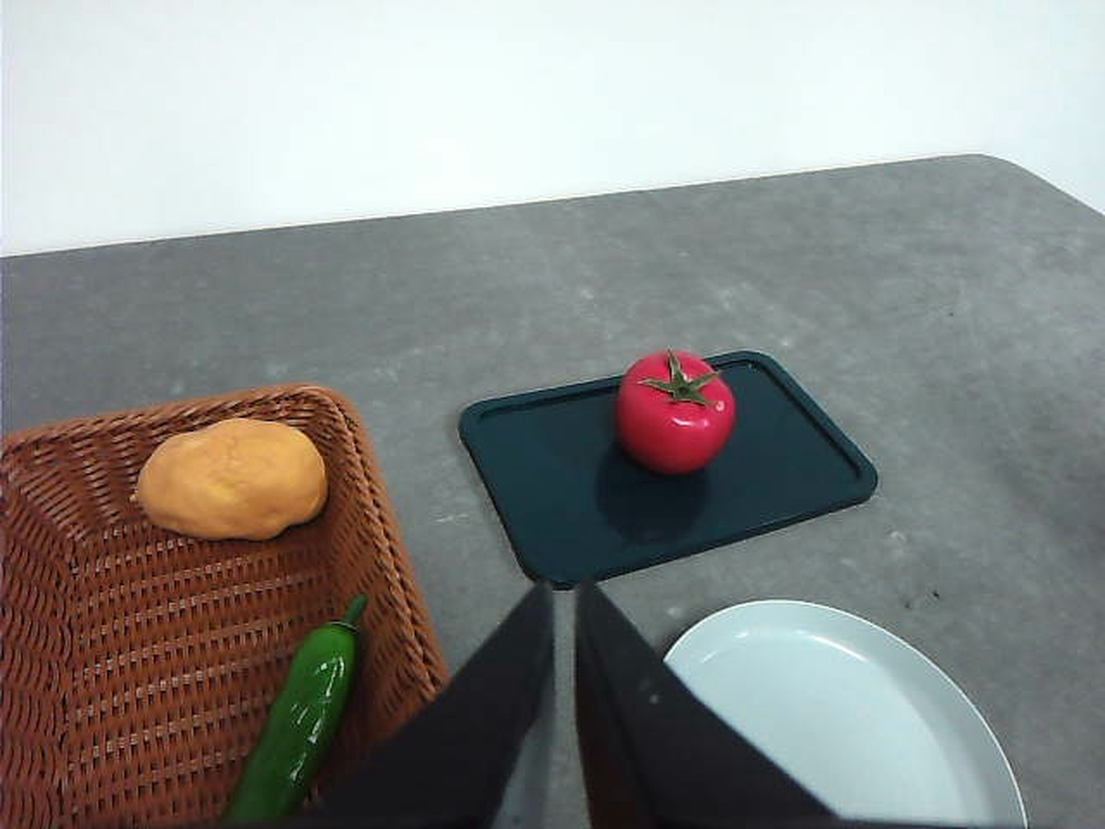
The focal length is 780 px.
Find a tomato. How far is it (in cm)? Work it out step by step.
Position in the image: (674, 413)
Endpoints: (629, 368), (716, 455)
Apparent span = sqrt((716 - 629)^2 + (455 - 368)^2) = 123 px
Real span: about 8.1 cm
Distance = focal length * real span / apparent span = 780 * 8.1 / 123 = 51.4 cm
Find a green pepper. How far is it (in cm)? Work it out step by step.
Position in the image: (297, 727)
Endpoints: (276, 700), (338, 728)
Apparent span = sqrt((338 - 276)^2 + (728 - 700)^2) = 68 px
Real span: about 3.1 cm
Distance = focal length * real span / apparent span = 780 * 3.1 / 68 = 35.6 cm
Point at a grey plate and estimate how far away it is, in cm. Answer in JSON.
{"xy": [846, 715], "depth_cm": 41.8}
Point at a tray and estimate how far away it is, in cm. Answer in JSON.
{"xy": [570, 501], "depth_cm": 50.6}
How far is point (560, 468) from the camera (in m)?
0.53
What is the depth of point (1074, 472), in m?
0.60
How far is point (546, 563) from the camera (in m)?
0.47
